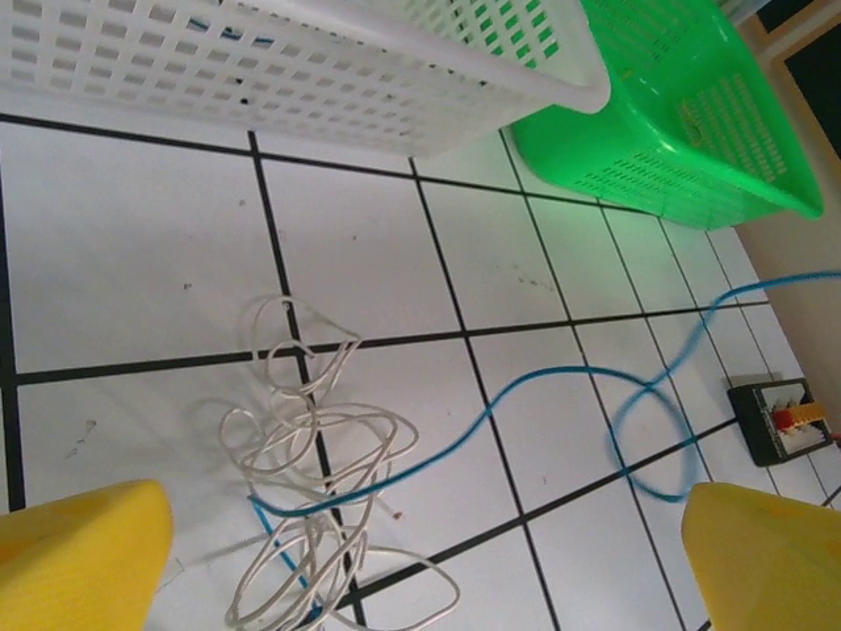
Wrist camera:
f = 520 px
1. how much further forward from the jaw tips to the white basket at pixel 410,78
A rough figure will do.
Around 16 centimetres.
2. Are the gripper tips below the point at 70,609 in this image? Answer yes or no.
No.
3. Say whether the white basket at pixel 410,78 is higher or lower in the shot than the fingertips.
Higher.
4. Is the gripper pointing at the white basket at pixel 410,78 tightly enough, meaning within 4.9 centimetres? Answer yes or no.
No.
